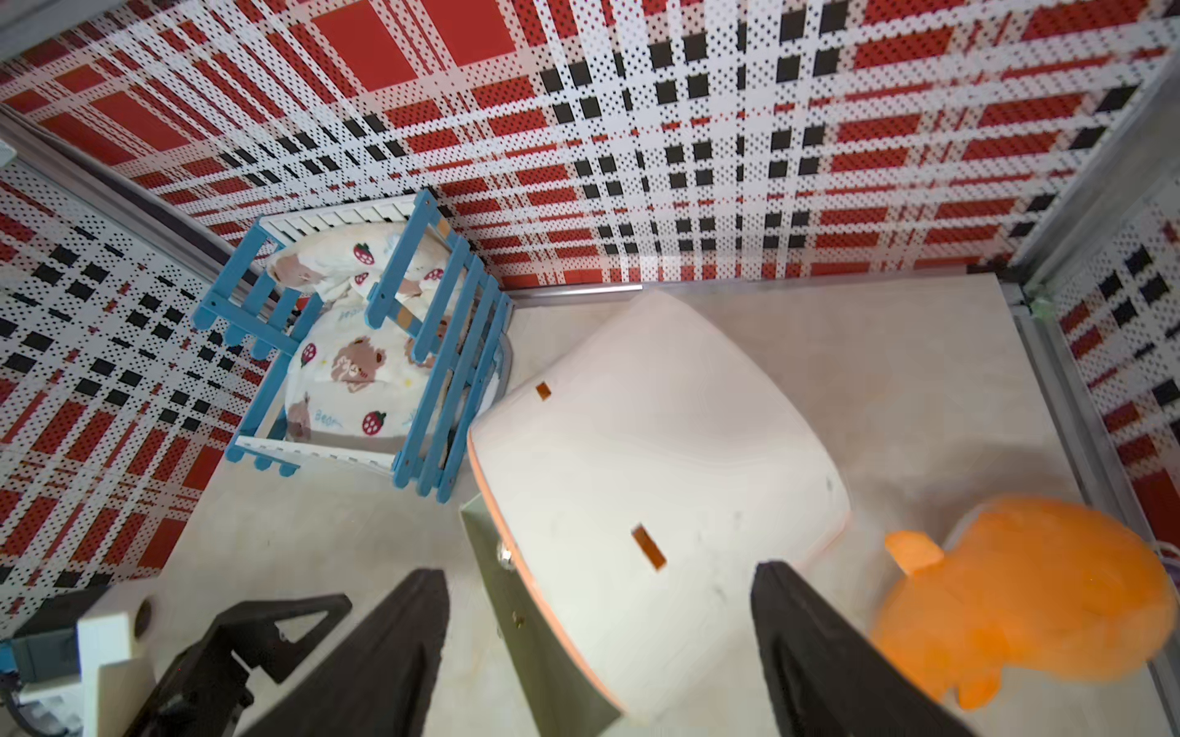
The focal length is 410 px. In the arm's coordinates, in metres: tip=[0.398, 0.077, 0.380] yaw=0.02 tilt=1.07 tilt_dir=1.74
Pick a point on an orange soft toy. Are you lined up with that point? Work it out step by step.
Orange soft toy: at (1051, 592)
Spot straight below the gripper: (674, 632)
Gap right in the image ~ 0.239 m
Gap up in the image ~ 0.025 m
Image right, in the arm's axes = (cos(yaw), sin(yaw)) = (cos(0.02), sin(0.02)) = (1.000, 0.020)
Image up, in the arm's axes = (-sin(yaw), cos(yaw)) = (-0.020, 1.000)
Move = gap right * image right + gap up * image up = 0.239 * (1.000, 0.020) + 0.025 * (-0.020, 1.000) = (0.238, 0.030) m
Target = tip + move = (0.398, 0.077) + (0.238, 0.030) = (0.636, 0.107) m
Length of the move = sqrt(0.238**2 + 0.030**2) = 0.240 m
Lined up (within 0.02 m)? 0.240 >= 0.02, so no
